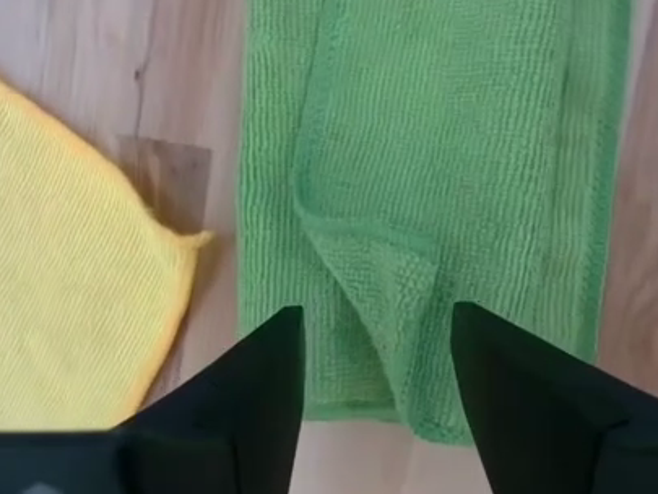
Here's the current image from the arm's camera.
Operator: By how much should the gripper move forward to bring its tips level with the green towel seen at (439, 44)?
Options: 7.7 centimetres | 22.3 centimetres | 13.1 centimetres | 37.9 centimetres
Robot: 7.7 centimetres
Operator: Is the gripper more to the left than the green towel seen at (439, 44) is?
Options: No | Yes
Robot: Yes
